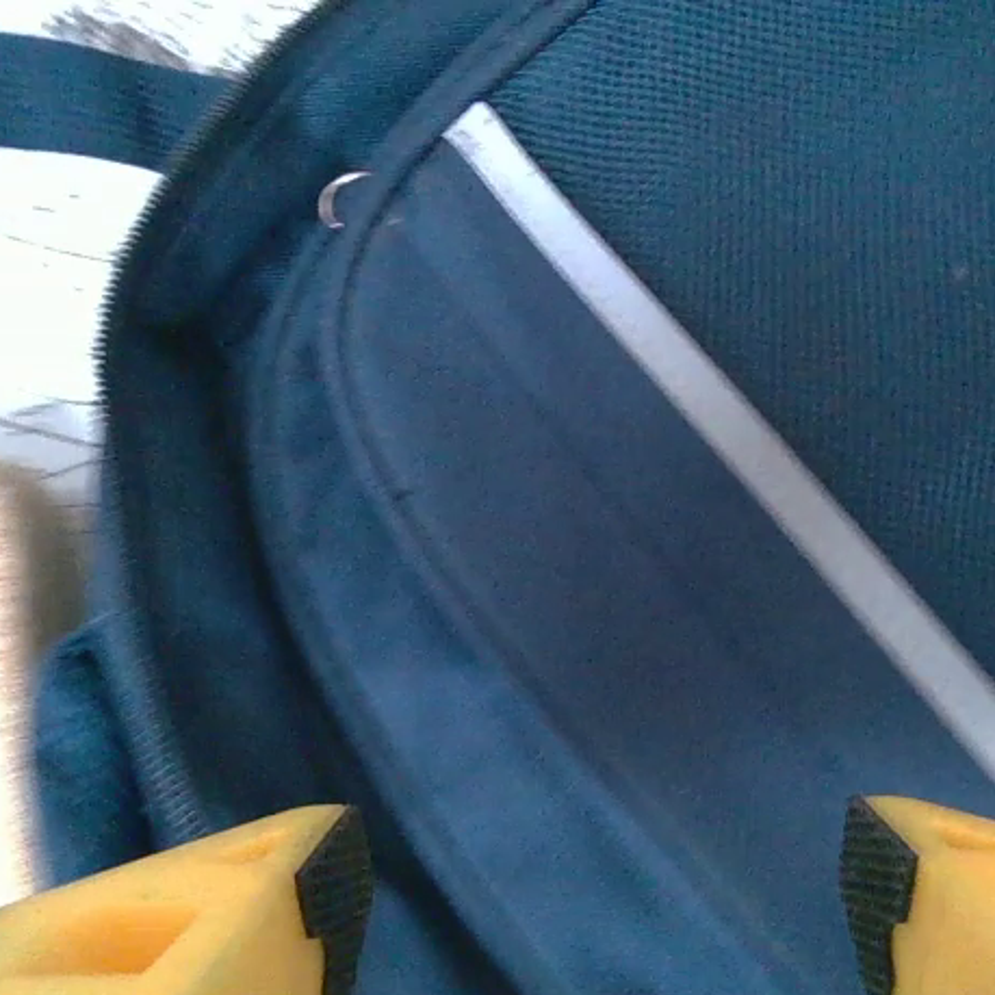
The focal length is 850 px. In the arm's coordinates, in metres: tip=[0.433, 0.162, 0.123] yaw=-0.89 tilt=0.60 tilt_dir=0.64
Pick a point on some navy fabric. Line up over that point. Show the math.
Navy fabric: pixel (16, 92)
Where the gripper would land: (592, 777)
Error right in the picture ≈ -0.138 m
Error up in the picture ≈ 0.159 m
Picture right, in the arm's axes = (cos(yaw), sin(yaw)) = (cos(-0.89), sin(-0.89)) = (0.629, -0.777)
Picture up, in the arm's axes = (-sin(yaw), cos(yaw)) = (0.777, 0.629)
Move = error right · picture right + error up · picture up = -0.138 · (0.629, -0.777) + 0.159 · (0.777, 0.629) = (0.037, 0.207) m
New position = tip + move = (0.433, 0.162) + (0.037, 0.207) = (0.470, 0.369) m
Length of the move = √(0.037² + 0.207²) = 0.210 m
Already lined up (within 0.02 m)? 0.210 ≥ 0.02, so no
